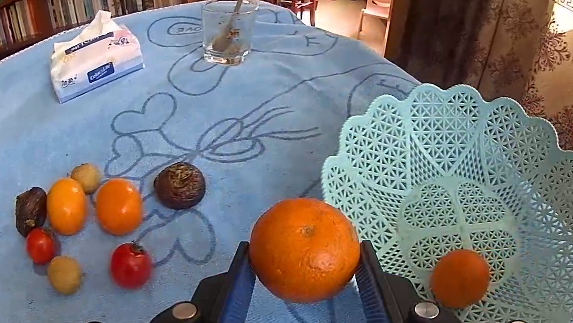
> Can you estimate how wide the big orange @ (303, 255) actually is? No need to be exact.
Best guess: 0.04 m.
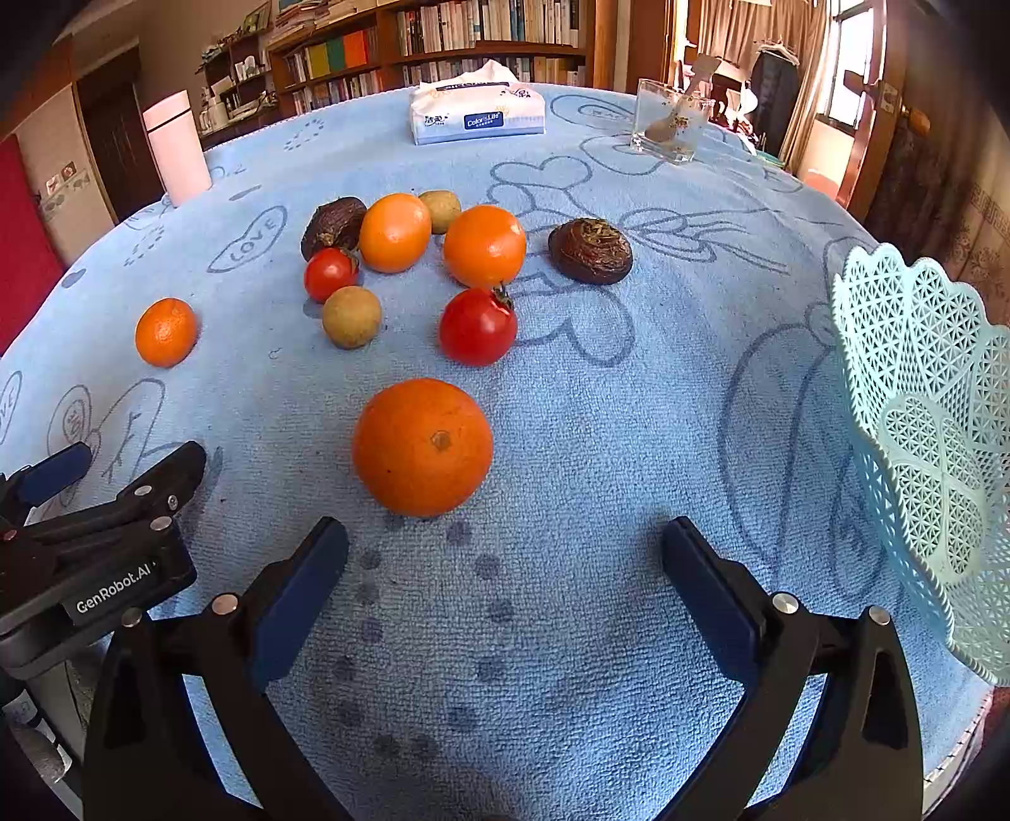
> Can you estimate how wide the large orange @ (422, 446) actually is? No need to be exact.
Best guess: 0.04 m.
